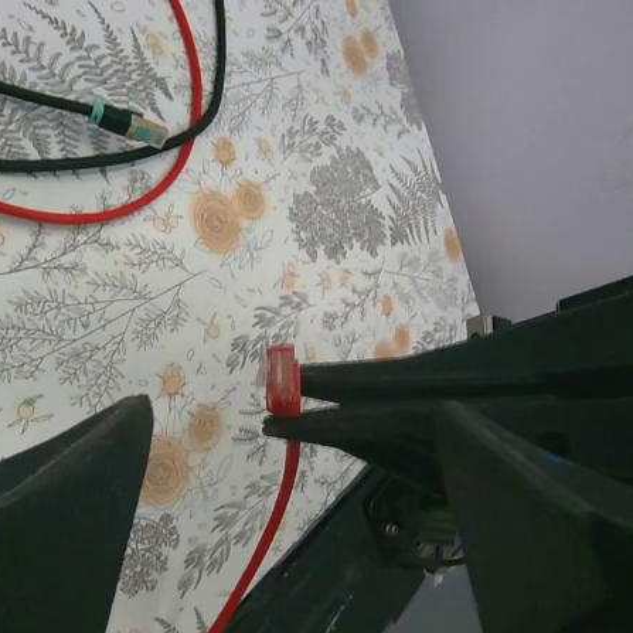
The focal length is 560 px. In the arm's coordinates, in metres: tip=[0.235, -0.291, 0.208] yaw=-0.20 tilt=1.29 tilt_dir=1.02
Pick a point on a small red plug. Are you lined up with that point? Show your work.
Small red plug: pixel (282, 371)
Where the gripper would land if it went straight down: (0, 442)
Error right in the image ≈ 0.009 m
Error up in the image ≈ 0.014 m
Image right, in the arm's axes = (cos(yaw), sin(yaw)) = (cos(-0.20), sin(-0.20)) = (0.980, -0.199)
Image up, in the arm's axes = (-sin(yaw), cos(yaw)) = (0.199, 0.980)
Move = error right × image right + error up × image up = 0.009 × (0.980, -0.199) + 0.014 × (0.199, 0.980) = (0.012, 0.012) m
New position = tip + move = (0.235, -0.291) + (0.012, 0.012) = (0.247, -0.279) m
Distance to move = √(0.012² + 0.012²) = 0.017 m
Lined up (within 0.02 m)? 0.017 < 0.02, so yes
